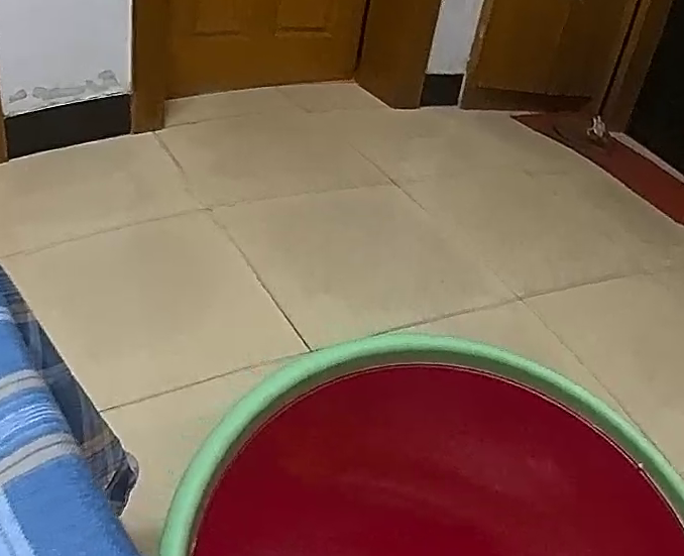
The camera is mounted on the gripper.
Point (x=276, y=245) vs point (x=270, y=170), which is nearer the lens?
=> Point (x=276, y=245)
Estimate the distance that separates point (x=458, y=207) and point (x=327, y=140). Roughly is fine.
=> 0.4 metres
Determine whether point (x=327, y=140) is positioned farther from the camera than point (x=10, y=1). True or false?
=> True
How far off is point (x=458, y=207) from whoever took this picture? Roughly is fine.
=> 1.6 metres
Could you estimate how far point (x=299, y=330) is from the camera? Roughly is fine.
=> 1.1 metres
Quick check: how far is point (x=299, y=330) from point (x=270, y=170)? Roughly is fine.
=> 0.6 metres
